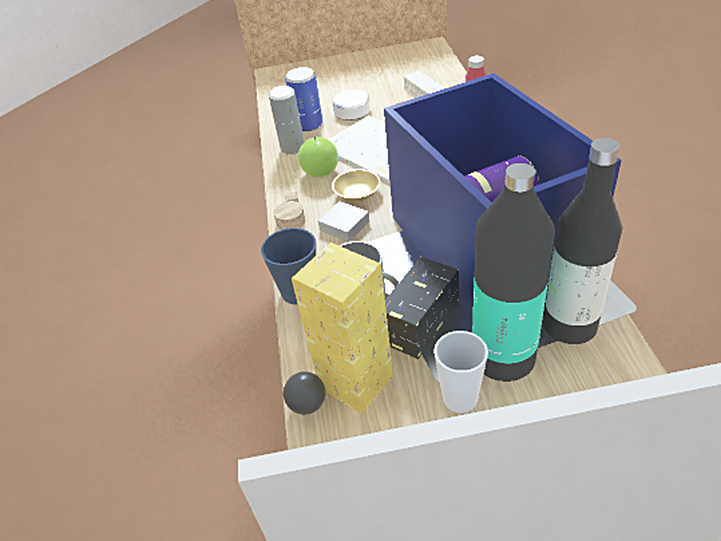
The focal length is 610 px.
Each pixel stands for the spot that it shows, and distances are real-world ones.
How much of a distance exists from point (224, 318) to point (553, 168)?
137.7 cm

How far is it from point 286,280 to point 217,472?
91.4cm

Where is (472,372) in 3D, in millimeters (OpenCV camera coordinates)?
(134, 122, 734)

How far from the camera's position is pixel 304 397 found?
2.593 ft

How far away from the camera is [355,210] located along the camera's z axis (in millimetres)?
1102

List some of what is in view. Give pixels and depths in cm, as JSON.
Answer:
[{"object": "cup", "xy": [288, 252], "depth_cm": 98.5}, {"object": "can", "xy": [351, 105], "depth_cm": 135.9}, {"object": "bottle", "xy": [511, 276], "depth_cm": 69.7}]

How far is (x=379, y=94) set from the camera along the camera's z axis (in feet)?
4.771

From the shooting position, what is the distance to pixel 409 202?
3.281ft

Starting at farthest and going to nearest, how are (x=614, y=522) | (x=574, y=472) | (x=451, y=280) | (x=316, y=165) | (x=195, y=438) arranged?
1. (x=195, y=438)
2. (x=316, y=165)
3. (x=451, y=280)
4. (x=614, y=522)
5. (x=574, y=472)

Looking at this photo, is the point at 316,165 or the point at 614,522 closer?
the point at 614,522

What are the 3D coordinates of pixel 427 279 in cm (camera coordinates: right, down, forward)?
(9.6, 1.2, 88.5)

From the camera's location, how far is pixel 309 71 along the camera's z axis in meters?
1.304

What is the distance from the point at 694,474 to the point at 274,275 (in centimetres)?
59.7

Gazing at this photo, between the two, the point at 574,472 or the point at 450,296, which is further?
the point at 450,296

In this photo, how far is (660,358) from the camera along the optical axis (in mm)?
1752

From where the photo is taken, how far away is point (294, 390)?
0.793 m

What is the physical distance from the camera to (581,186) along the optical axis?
0.798 m

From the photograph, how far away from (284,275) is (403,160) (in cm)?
25.8
